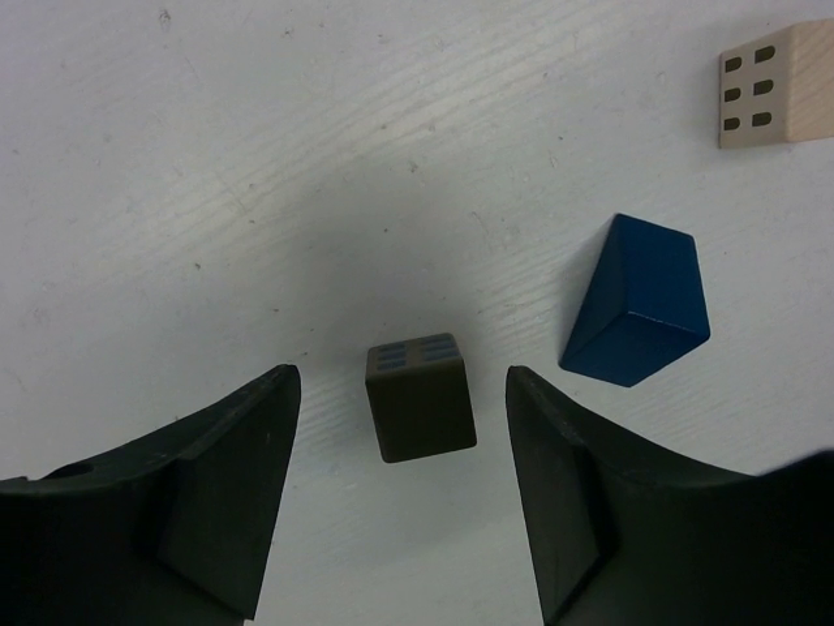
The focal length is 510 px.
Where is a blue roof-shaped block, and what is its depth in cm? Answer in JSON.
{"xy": [639, 304], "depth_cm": 15.0}
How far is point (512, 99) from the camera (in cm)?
15.8
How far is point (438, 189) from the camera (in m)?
0.164
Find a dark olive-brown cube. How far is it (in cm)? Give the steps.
Position in the image: (420, 415)
Endpoints: (408, 339), (431, 456)
Size in the image = √((431 - 408)² + (456 - 339)²) = 119 px
Actual size ≈ 3.8 cm
Distance = focal length · actual size / size in the image = 510 · 3.8 / 119 = 16.3 cm
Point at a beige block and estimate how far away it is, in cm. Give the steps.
Position in the image: (778, 85)
Endpoints: (776, 33), (776, 144)
Size in the image = 144 - 33 = 111 px
Actual size ≈ 2.9 cm
Distance = focal length · actual size / size in the image = 510 · 2.9 / 111 = 13.3 cm
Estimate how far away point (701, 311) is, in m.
0.156
